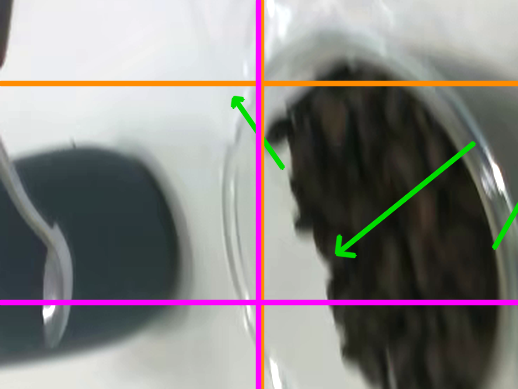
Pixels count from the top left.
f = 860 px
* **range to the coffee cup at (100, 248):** 0.361 meters
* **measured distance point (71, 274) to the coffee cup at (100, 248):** 0.017 meters
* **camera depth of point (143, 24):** 0.383 meters
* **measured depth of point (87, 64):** 0.432 meters
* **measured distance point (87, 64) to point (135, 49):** 0.049 meters
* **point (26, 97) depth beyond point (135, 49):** 0.107 meters
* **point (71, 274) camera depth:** 0.352 meters
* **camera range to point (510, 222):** 0.149 meters
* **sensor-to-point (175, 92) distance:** 0.371 meters
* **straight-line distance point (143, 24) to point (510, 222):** 0.264 meters
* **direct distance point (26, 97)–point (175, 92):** 0.163 meters
